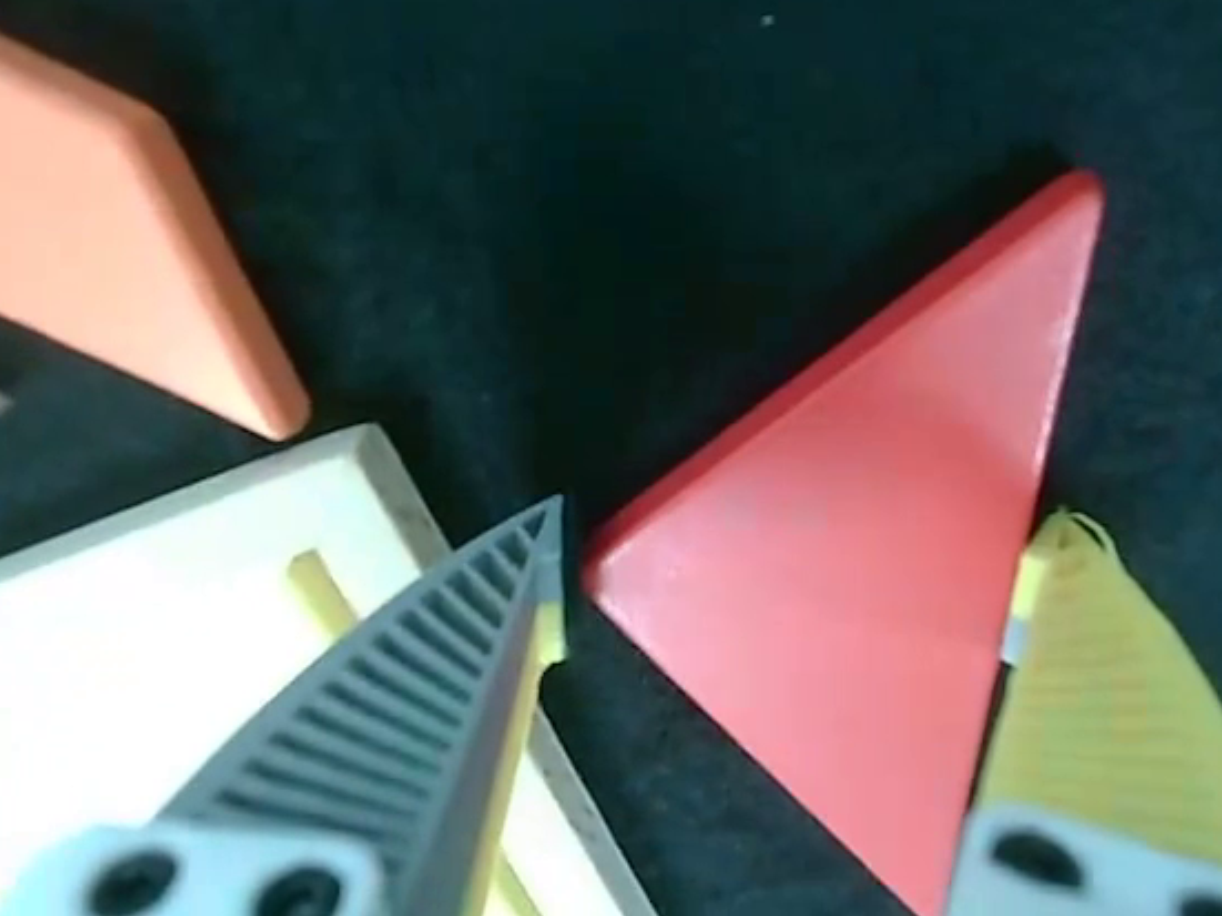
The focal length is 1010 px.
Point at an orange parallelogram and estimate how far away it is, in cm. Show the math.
Location: (74, 209)
Edge pixels: (62, 341), (167, 124)
Apparent size = sqrt((167 - 62)**2 + (341 - 124)**2) = 241 px
Actual size ~ 2.6 cm
Depth = focal length * actual size / apparent size = 1010 * 2.6 / 241 = 10.9 cm
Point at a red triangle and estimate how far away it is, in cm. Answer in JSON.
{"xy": [874, 453], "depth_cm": 10.7}
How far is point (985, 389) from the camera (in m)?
0.10
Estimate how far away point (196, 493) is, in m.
0.12
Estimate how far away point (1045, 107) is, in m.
0.10
